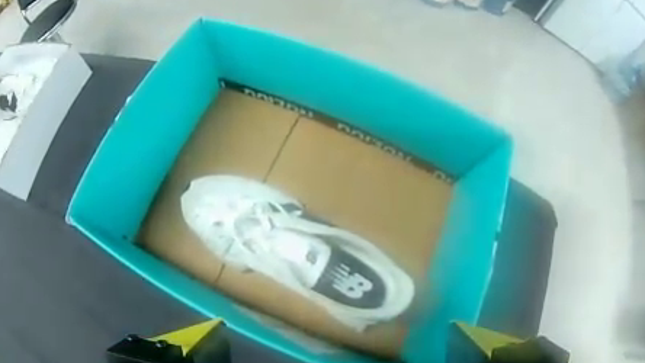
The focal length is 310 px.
Input: Which way, left or right in the image, would the teal shoebox be shoved if the white sneaker were pushed straight into it?
Output: right
Input: If the white sneaker and the teal shoebox were packed in a box in reverse order from how the photo shows them, which side would the white sneaker be on, left or right?
Output: right
Input: If the image is read out row by row starting from the top, is the teal shoebox reached after the white sneaker?
Output: no
